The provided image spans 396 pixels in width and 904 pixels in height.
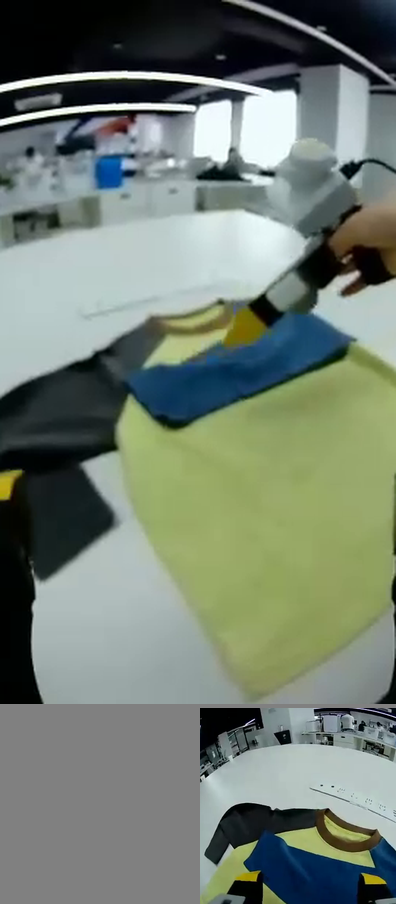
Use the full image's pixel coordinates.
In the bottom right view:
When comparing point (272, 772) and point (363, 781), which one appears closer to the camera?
point (363, 781)

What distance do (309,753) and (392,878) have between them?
2.267 feet

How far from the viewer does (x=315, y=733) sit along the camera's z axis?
1.914 m

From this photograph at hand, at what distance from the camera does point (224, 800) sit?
399 mm

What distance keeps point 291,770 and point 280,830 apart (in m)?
0.309

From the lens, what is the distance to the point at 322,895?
0.388ft

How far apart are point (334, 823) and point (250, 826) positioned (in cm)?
19.6

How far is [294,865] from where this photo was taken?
164 millimetres

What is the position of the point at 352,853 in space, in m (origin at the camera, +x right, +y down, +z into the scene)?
(0.095, 0.081, 0.161)

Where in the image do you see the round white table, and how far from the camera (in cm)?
(293, 772), 43.7 cm

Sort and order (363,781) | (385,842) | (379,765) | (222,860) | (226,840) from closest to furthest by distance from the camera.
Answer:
(385,842) < (222,860) < (226,840) < (363,781) < (379,765)

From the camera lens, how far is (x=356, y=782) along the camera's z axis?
0.324m

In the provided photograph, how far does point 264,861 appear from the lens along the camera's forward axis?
6.97 inches

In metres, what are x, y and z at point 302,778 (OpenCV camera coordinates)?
(0.014, -0.098, 0.384)

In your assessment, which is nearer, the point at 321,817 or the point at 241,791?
the point at 321,817

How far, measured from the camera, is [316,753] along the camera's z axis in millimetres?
610

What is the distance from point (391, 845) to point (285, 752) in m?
0.803

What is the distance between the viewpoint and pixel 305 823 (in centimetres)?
22.9
